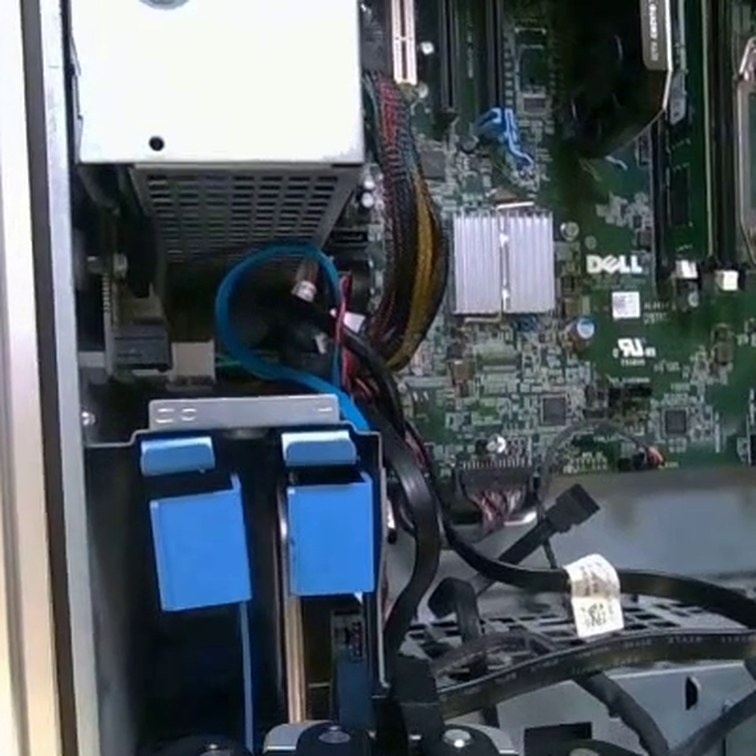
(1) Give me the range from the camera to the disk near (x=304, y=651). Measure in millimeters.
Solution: I'd say 182 millimeters.
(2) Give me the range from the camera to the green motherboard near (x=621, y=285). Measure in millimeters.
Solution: I'd say 327 millimeters.
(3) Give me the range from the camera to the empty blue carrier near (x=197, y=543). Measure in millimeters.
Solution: I'd say 172 millimeters.
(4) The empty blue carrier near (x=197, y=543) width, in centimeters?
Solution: I'd estimate 2.1 centimeters.
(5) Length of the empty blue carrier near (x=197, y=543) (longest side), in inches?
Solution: My estimate is 1.6 inches.
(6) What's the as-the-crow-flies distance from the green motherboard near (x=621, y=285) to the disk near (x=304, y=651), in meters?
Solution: Somewhere around 0.234 meters.
